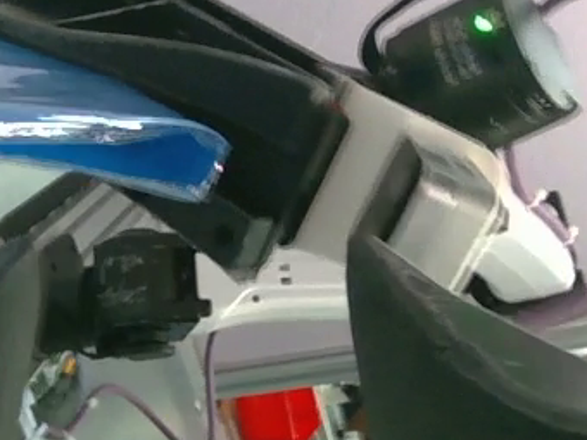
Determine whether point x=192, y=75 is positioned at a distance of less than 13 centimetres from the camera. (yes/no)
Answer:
No.
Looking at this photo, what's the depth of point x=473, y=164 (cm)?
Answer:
Approximately 22.2 centimetres.
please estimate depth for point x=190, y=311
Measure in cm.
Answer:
51.6 centimetres, roughly.
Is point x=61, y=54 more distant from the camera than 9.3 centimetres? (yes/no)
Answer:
Yes.
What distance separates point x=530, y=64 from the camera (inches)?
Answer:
10.7 inches.
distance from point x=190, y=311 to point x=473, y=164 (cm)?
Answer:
It comes to 32.9 centimetres.
